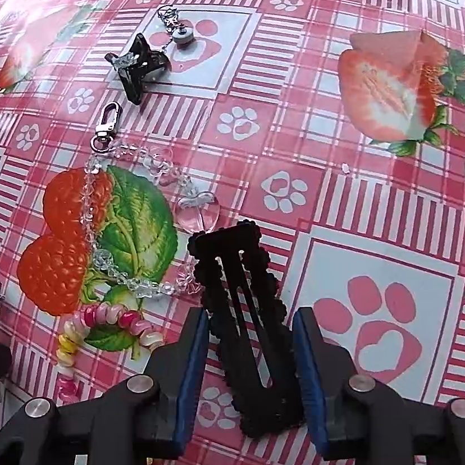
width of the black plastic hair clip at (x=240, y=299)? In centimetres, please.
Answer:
2.5 centimetres.
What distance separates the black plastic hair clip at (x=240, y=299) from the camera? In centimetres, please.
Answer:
12.9 centimetres.
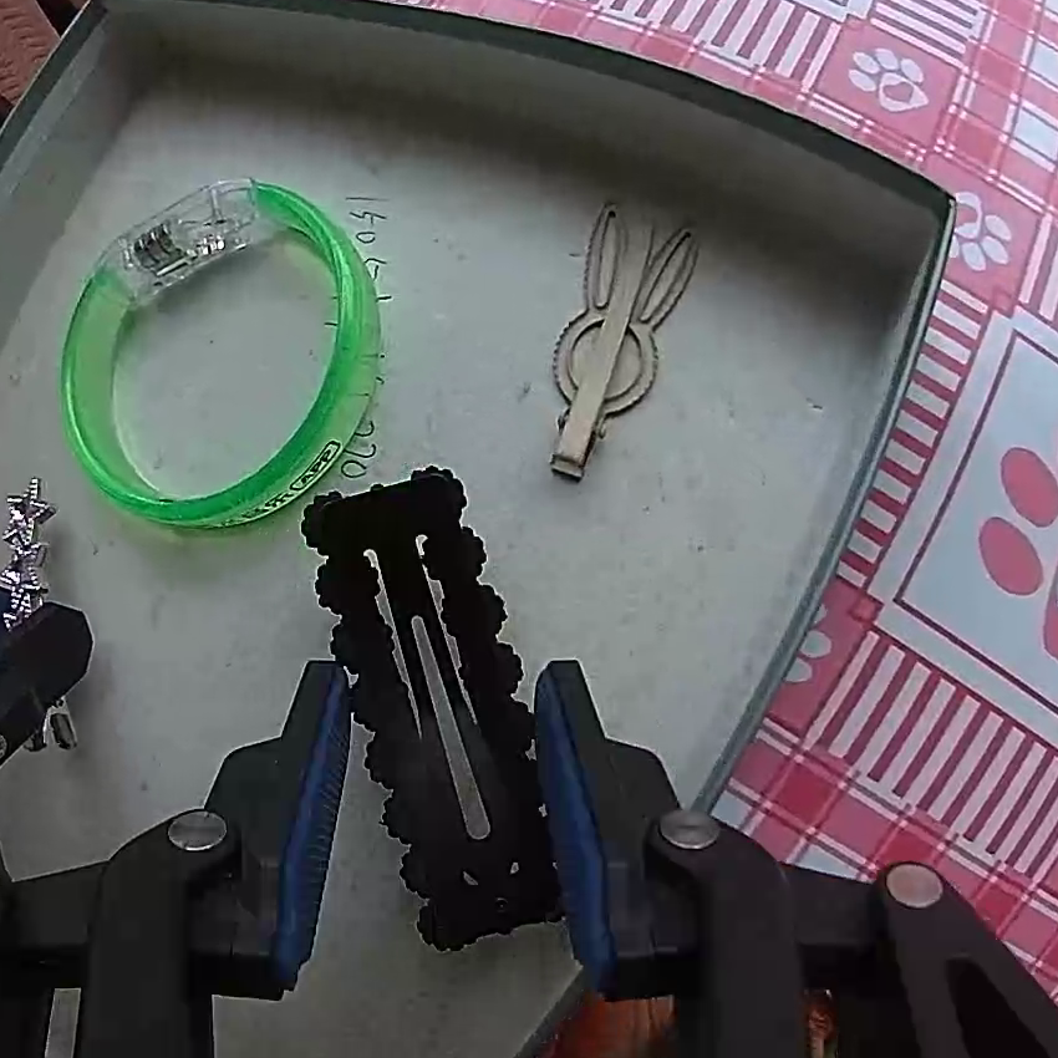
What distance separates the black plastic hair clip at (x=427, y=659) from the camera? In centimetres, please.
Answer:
12.7 centimetres.
